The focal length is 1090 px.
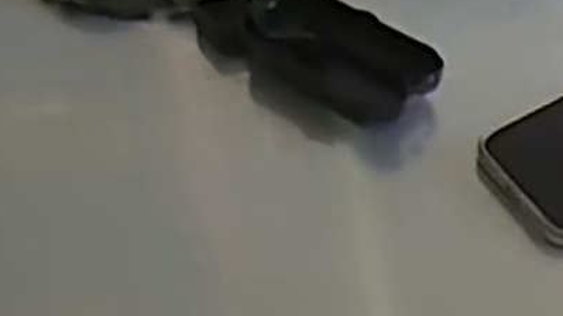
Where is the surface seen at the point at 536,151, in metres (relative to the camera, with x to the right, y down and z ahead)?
(0.129, -0.003, 0.544)

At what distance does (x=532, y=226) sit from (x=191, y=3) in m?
0.235

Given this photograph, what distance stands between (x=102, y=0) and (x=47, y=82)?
0.058 meters

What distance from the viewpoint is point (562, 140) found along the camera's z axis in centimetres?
54.8

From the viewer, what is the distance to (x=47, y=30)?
2.093 ft

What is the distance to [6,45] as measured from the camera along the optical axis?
0.624 m

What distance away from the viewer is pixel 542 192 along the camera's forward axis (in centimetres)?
52.9

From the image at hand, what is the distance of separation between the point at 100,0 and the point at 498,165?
247 millimetres

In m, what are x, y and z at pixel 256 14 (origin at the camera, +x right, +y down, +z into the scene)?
(-0.014, -0.077, 0.592)

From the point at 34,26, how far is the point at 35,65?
31 millimetres

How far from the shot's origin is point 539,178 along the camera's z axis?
0.534 m

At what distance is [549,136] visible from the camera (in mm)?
550

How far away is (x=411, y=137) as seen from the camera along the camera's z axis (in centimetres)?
58.8

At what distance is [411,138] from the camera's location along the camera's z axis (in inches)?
23.16

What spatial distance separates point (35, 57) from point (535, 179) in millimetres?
285

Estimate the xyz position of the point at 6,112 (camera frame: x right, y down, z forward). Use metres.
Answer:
(-0.145, -0.024, 0.593)

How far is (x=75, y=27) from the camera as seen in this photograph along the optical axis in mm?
642

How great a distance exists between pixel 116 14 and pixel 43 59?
49 millimetres
